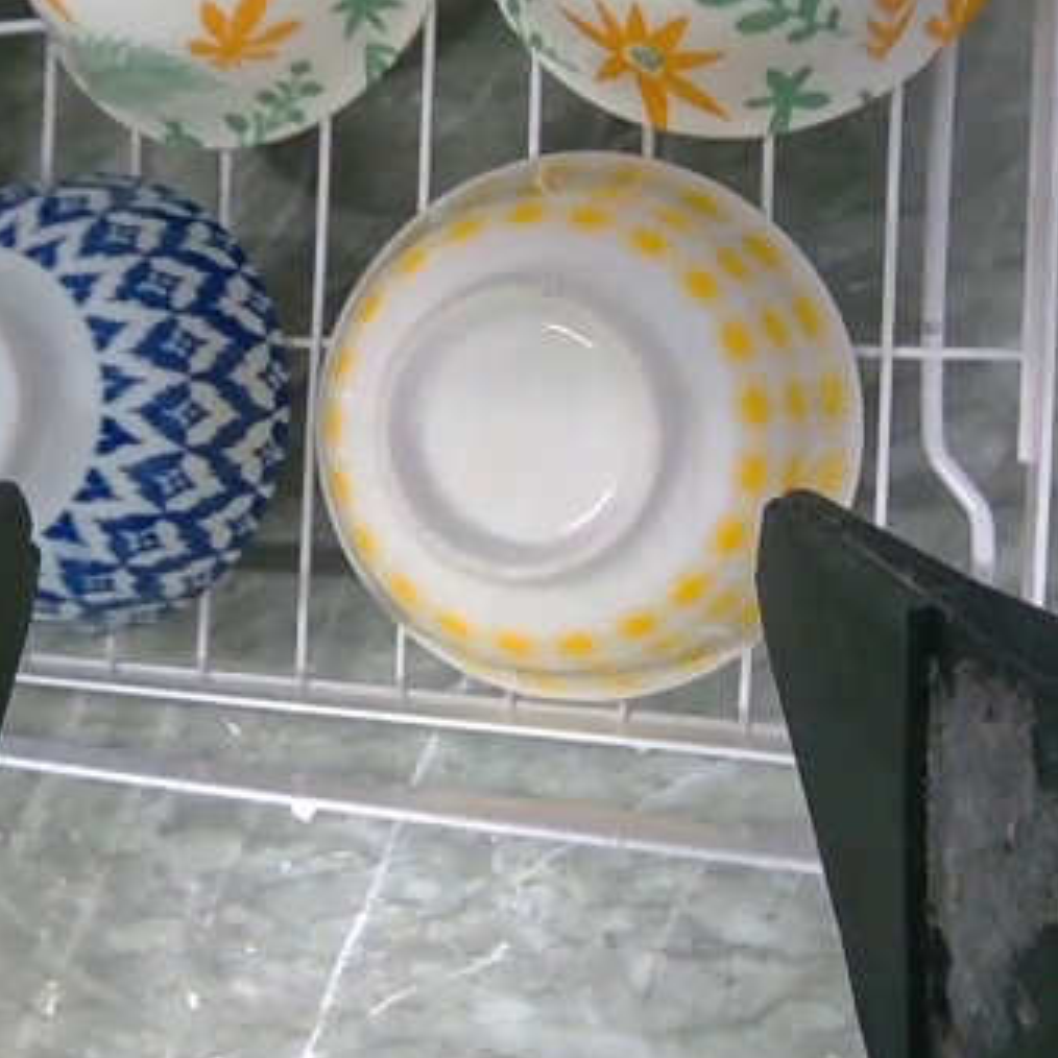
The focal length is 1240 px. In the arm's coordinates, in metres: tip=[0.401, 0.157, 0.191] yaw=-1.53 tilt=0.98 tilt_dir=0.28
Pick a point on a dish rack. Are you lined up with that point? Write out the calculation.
Dish rack: pixel (699, 718)
Going straight down, the gripper lands at: (559, 482)
Error right in the image: about 0.011 m
Error up in the image: about -0.063 m
Image right, in the arm's axes = (cos(yaw), sin(yaw)) = (cos(-1.53), sin(-1.53)) = (0.041, -0.999)
Image up, in the arm's axes = (-sin(yaw), cos(yaw)) = (0.999, 0.041)
Move = error right * image right + error up * image up = 0.011 * (0.041, -0.999) + (-0.063) * (0.999, 0.041) = (-0.062, -0.014) m
Target = tip + move = (0.401, 0.157) + (-0.062, -0.014) = (0.339, 0.143) m
Length of the move = sqrt((-0.062)^2 + (-0.014)^2) = 0.064 m
Lined up (within 0.02 m)? 0.064 >= 0.02, so no
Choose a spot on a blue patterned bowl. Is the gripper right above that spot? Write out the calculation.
Blue patterned bowl: pixel (73, 339)
Going straight down, the gripper lands at: (559, 482)
Error right in the image: about -0.109 m
Error up in the image: about 0.027 m
Image right, in the arm's axes = (cos(yaw), sin(yaw)) = (cos(-1.53), sin(-1.53)) = (0.041, -0.999)
Image up, in the arm's axes = (-sin(yaw), cos(yaw)) = (0.999, 0.041)
Move = error right * image right + error up * image up = -0.109 * (0.041, -0.999) + 0.027 * (0.999, 0.041) = (0.023, 0.110) m
Target = tip + move = (0.401, 0.157) + (0.023, 0.110) = (0.424, 0.267) m
Length of the move = sqrt(0.023^2 + 0.110^2) = 0.112 m
Lined up (within 0.02 m)? 0.112 >= 0.02, so no
